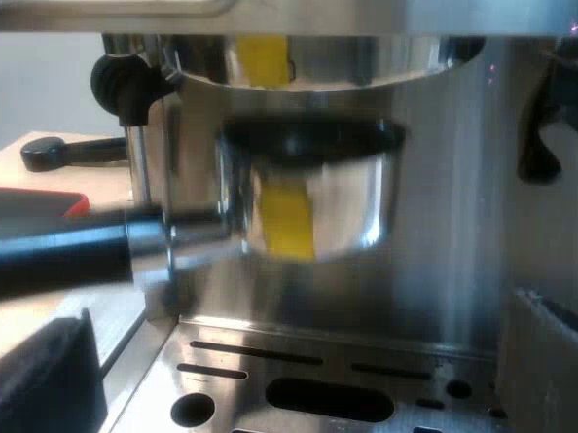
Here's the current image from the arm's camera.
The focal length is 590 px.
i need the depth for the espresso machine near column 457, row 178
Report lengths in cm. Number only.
24.1

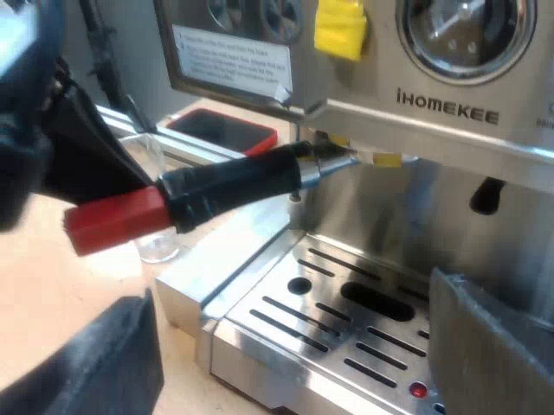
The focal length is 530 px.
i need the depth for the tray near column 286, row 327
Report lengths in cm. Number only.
36.5

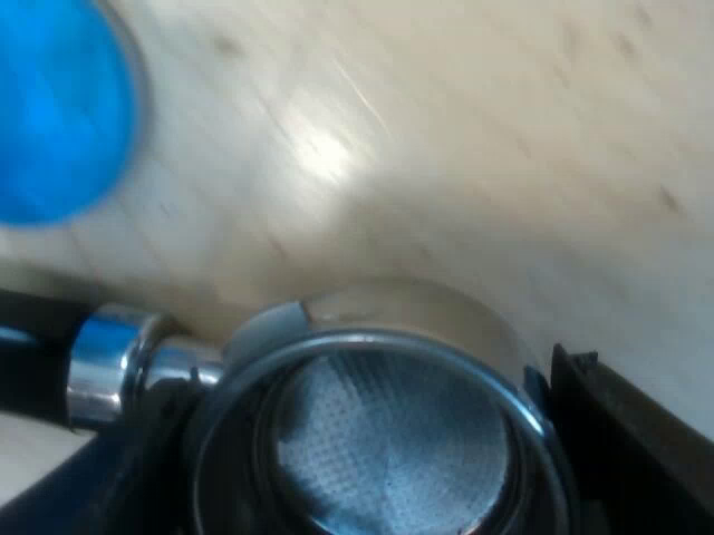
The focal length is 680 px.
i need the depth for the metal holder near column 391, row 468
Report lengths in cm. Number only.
12.2

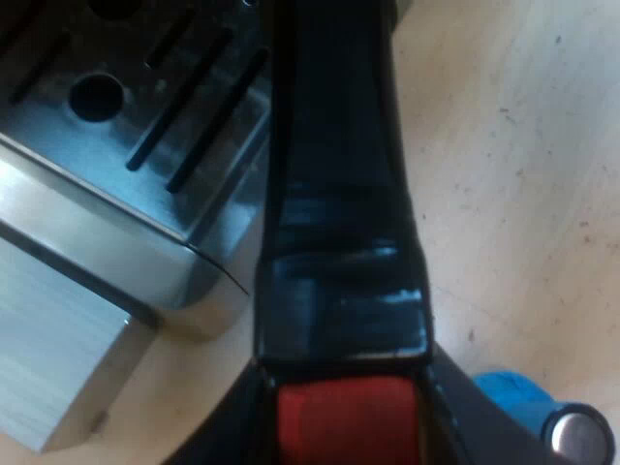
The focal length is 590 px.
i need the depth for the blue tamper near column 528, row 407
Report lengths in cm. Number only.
20.4

